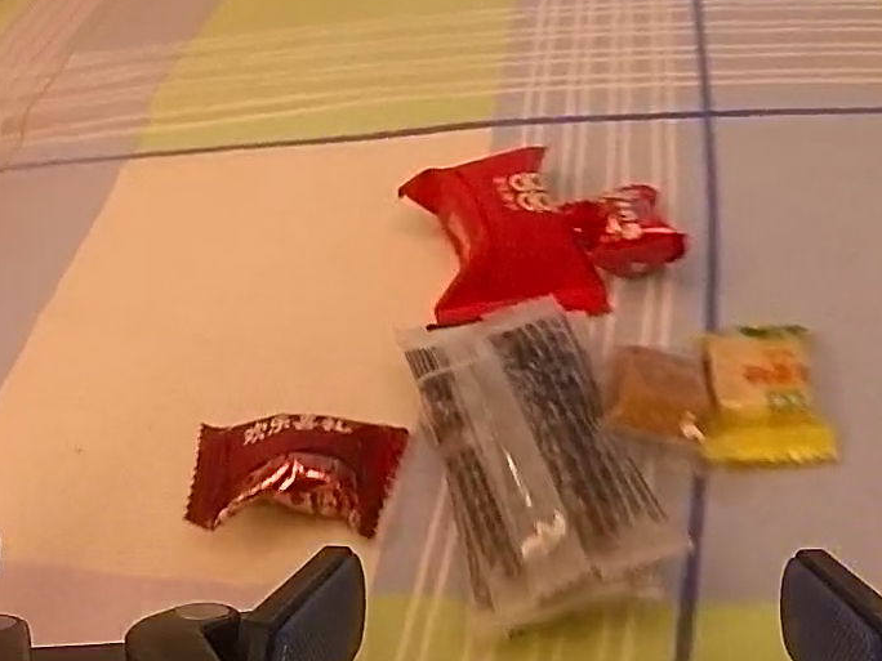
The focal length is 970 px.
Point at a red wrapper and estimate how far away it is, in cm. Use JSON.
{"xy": [312, 465], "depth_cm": 22.2}
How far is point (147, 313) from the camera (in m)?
0.28
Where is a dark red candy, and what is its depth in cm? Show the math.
Pixel: (620, 227)
Opposite edges: (613, 190), (642, 274)
Apparent size = √((642 − 613)² + (274 − 190)²) = 89 px
Physical size ≈ 2.5 cm
Distance = focal length × physical size / apparent size = 970 × 2.5 / 89 = 27.2 cm
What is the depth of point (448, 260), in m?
0.28
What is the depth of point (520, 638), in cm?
20.3
